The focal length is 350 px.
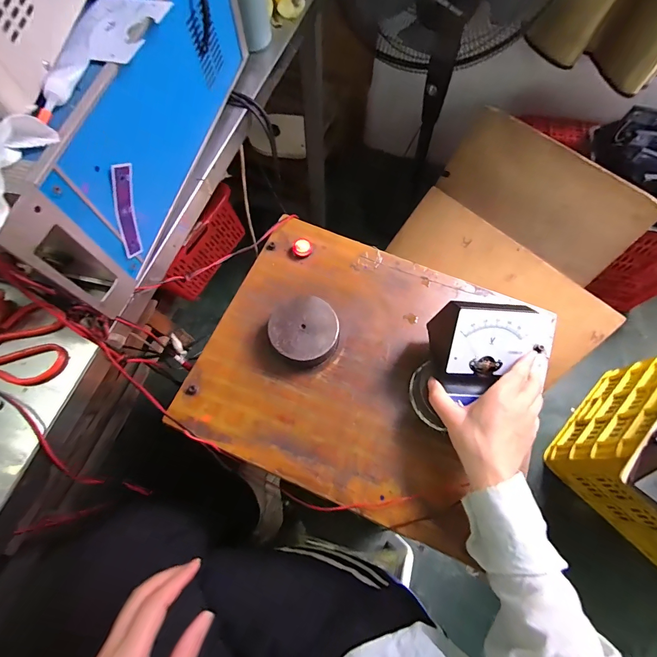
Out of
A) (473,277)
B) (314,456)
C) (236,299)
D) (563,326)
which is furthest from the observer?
(473,277)

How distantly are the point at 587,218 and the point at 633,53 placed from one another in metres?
0.346

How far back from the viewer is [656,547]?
949 millimetres

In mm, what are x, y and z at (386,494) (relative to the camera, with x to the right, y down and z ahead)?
(70, 199, 421)

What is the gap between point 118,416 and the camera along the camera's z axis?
91.5 centimetres

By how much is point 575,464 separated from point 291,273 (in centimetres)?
97.0

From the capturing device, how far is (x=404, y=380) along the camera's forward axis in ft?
1.564

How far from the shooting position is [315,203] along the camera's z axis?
1.208 metres

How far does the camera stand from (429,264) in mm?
1090

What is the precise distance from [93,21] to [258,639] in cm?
67.5

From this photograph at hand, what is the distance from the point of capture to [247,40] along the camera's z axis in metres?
0.522

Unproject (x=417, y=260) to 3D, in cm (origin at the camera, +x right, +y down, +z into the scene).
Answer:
(28.2, -21.4, 110.2)

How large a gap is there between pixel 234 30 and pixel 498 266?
2.757ft

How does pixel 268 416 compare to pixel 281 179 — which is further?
pixel 281 179

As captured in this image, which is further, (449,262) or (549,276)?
(449,262)

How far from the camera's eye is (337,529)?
97.2cm

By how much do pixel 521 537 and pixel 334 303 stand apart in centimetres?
34.7

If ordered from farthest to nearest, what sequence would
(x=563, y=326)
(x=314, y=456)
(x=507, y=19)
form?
(x=563, y=326), (x=507, y=19), (x=314, y=456)

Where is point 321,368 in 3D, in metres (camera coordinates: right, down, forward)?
(-0.010, 0.055, 0.480)

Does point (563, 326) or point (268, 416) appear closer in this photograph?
point (268, 416)

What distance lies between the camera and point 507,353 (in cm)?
40.8

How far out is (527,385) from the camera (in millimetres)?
386

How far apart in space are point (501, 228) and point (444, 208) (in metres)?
0.169
